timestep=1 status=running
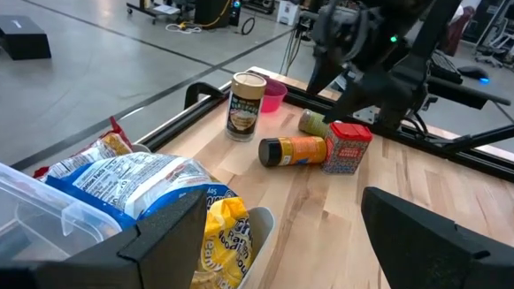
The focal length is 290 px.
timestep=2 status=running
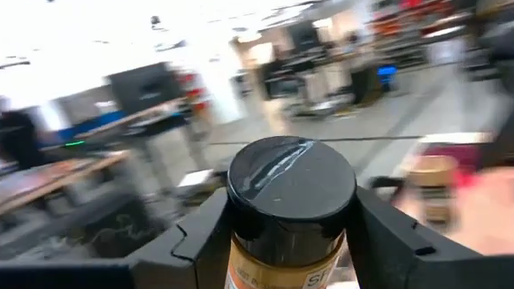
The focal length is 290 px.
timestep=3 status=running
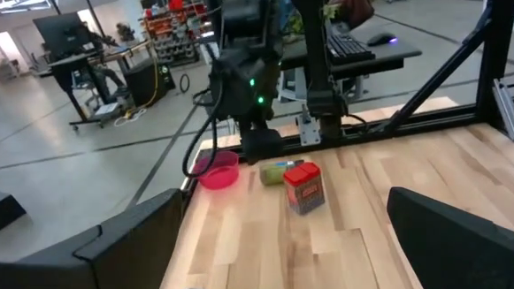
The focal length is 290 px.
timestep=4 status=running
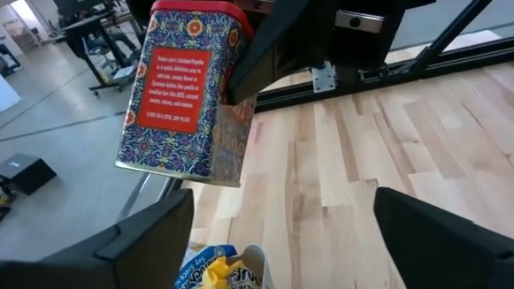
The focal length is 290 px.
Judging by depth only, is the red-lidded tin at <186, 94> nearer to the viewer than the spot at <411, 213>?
No
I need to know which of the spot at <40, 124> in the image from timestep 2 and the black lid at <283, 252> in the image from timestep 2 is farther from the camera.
The spot at <40, 124> in the image from timestep 2 is deeper.
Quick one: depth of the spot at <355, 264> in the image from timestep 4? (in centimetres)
The camera is 34.1 centimetres from the spot at <355, 264> in the image from timestep 4.
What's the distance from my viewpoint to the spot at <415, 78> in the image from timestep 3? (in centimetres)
Close to 289.7 centimetres.
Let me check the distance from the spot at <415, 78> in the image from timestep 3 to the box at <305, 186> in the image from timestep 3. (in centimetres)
approx 291.2 centimetres
